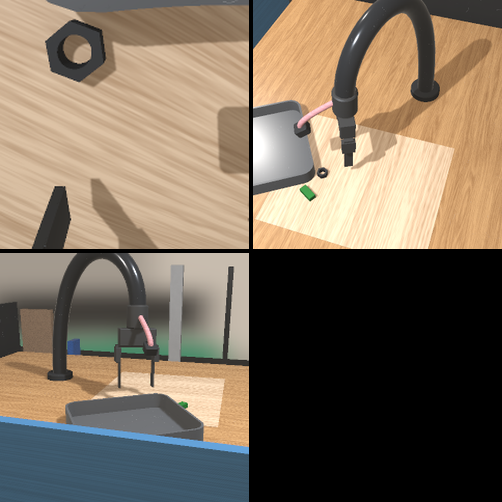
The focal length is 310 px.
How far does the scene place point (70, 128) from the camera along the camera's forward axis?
170 mm

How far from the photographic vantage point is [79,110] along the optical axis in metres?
0.17

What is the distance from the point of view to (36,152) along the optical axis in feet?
0.58

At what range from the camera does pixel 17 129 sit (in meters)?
0.17

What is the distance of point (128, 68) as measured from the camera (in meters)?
0.16

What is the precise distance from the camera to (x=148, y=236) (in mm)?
200

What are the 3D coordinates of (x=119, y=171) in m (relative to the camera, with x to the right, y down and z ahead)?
(-0.003, 0.027, 0.180)

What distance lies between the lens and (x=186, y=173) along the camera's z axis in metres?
0.18

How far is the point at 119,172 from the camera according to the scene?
0.592 ft

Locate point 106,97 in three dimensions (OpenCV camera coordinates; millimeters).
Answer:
(-10, -14, 163)

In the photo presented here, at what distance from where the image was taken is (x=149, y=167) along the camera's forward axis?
7.03 inches
